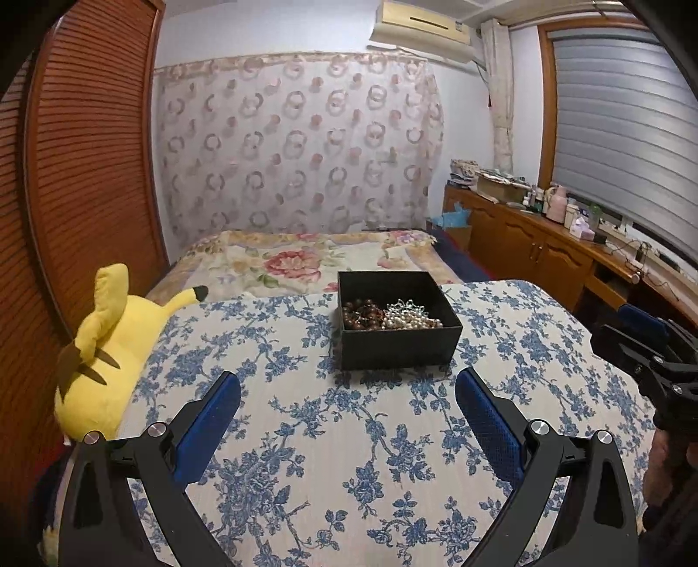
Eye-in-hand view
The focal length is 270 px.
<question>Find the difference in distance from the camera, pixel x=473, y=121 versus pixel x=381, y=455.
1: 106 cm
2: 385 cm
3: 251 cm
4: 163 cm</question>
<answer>4: 163 cm</answer>
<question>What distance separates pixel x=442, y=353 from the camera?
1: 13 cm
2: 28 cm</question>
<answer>2: 28 cm</answer>
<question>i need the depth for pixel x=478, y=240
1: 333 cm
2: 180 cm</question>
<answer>2: 180 cm</answer>
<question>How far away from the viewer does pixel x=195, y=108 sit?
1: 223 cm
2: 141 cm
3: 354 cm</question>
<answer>2: 141 cm</answer>
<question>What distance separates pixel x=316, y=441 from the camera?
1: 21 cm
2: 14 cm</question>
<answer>1: 21 cm</answer>
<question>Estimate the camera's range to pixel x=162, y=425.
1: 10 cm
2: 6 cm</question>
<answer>2: 6 cm</answer>
